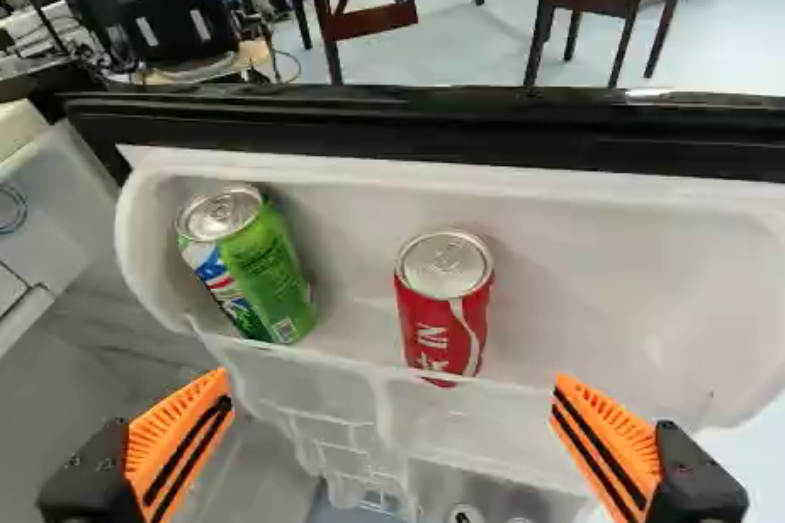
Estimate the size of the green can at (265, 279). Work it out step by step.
Actual span ≈ 12.0 cm
Endpoints: (201, 195), (306, 333)
Span in the image = √((306 − 201)² + (333 − 195)²) = 173 px
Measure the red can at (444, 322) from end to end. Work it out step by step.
Actual span ≈ 9.1 cm
Endpoints: (444, 231), (444, 374)
Span in the image = 374 − 231 = 143 px
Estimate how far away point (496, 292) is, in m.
0.285
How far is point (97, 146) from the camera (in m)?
0.268
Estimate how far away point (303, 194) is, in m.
0.264
